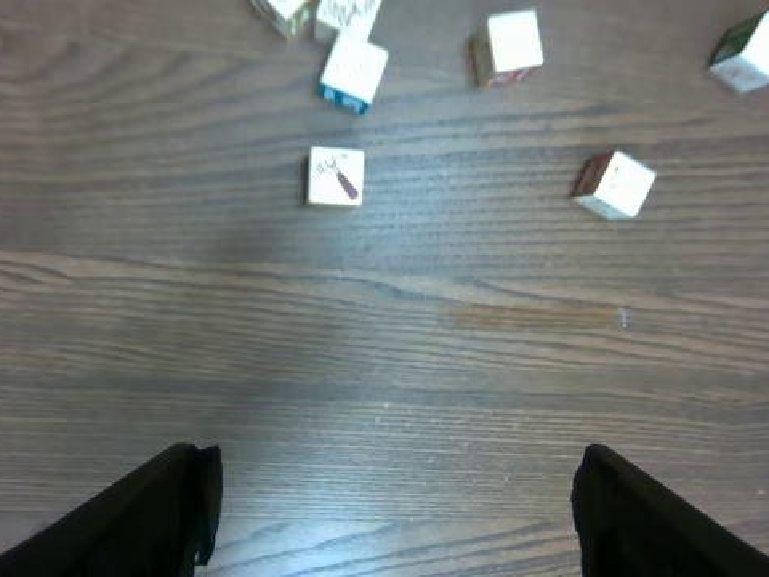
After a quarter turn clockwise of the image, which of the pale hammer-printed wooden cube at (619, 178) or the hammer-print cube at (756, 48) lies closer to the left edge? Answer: the pale hammer-printed wooden cube
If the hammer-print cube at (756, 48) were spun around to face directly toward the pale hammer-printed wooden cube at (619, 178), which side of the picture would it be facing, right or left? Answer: left
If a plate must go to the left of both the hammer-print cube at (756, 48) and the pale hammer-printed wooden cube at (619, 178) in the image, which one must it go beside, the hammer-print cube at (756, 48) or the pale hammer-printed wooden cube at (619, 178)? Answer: the pale hammer-printed wooden cube
